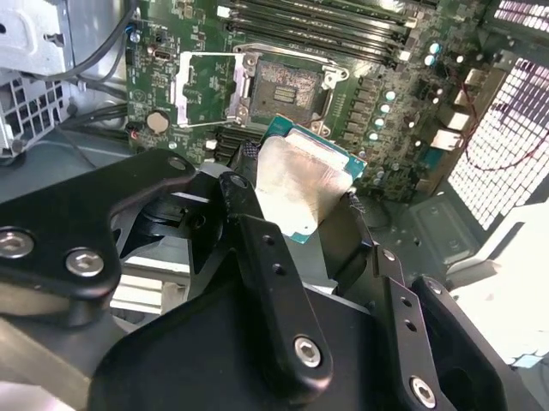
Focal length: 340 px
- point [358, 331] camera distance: 8 centimeters
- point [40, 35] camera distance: 21 centimeters
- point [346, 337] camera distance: 8 centimeters
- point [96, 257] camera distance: 6 centimeters
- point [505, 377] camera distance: 8 centimeters
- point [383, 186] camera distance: 37 centimeters
